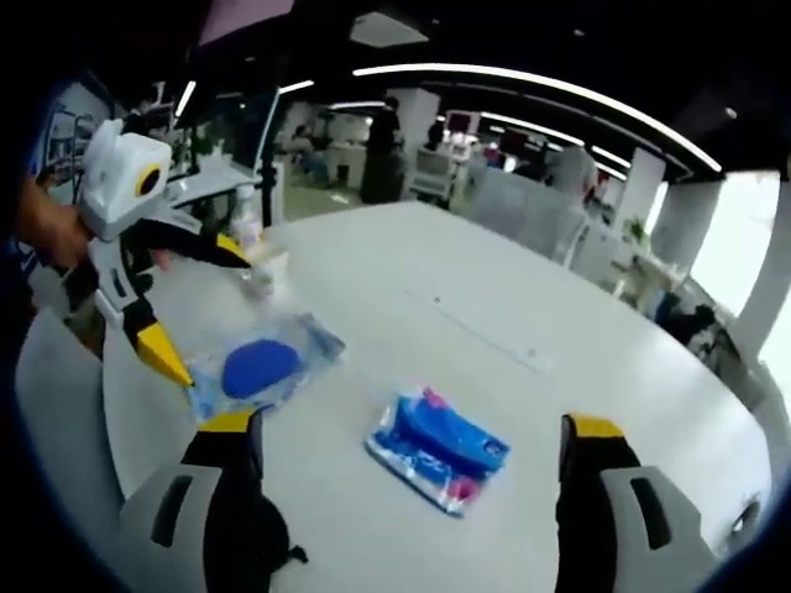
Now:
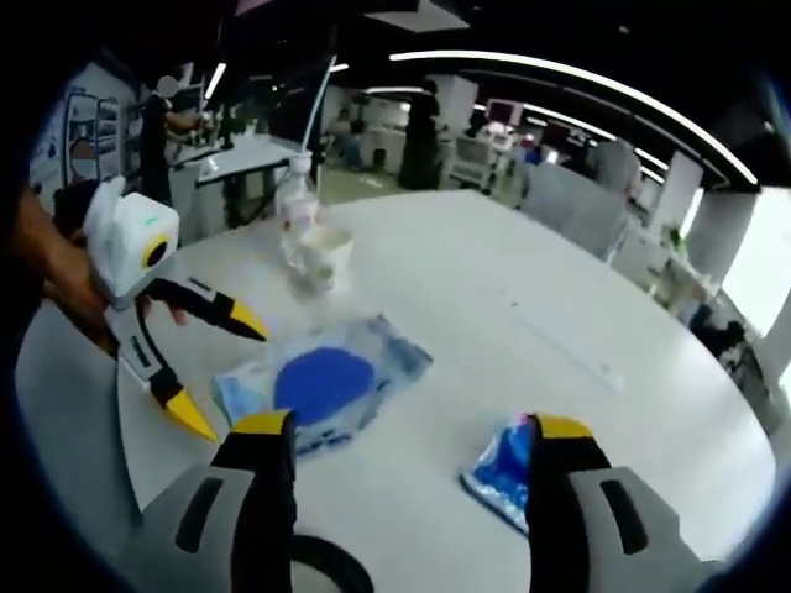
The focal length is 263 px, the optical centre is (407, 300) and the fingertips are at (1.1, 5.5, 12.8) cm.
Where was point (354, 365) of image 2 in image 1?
[282, 352]
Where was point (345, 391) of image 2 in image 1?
[274, 372]
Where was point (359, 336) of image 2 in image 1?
[289, 330]
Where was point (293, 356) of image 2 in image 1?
[237, 346]
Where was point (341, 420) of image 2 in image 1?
[268, 394]
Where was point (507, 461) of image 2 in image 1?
[405, 429]
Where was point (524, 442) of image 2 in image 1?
[423, 412]
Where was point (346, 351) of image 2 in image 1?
[278, 342]
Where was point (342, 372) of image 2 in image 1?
[273, 358]
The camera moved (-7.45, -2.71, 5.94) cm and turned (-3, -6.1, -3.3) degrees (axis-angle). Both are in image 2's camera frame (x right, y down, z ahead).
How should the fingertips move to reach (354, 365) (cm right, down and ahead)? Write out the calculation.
Match in image 1: (282, 352)
Lens distortion: too large to triangulate
Estimated depth ≈ 27.0 cm
Right of the camera ≈ -5.7 cm
Down from the camera ≈ 6.9 cm
From the fingertips = (right, down, depth) − fingertips = (-5.7, 6.9, 27.0) − (1.1, 5.5, 12.8) = (-6.8, 1.4, 14.2) cm
Between the fingers? no
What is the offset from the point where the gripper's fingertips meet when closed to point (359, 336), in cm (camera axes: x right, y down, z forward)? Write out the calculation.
Match in image 1: (289, 330)
Lens distortion: too large to triangulate
Estimated depth ≈ 30.2 cm
Right of the camera ≈ -5.7 cm
Down from the camera ≈ 4.2 cm
From the fingertips = (right, down, depth) − fingertips = (-5.7, 4.2, 30.2) − (1.1, 5.5, 12.8) = (-6.8, -1.3, 17.4) cm
Between the fingers? no
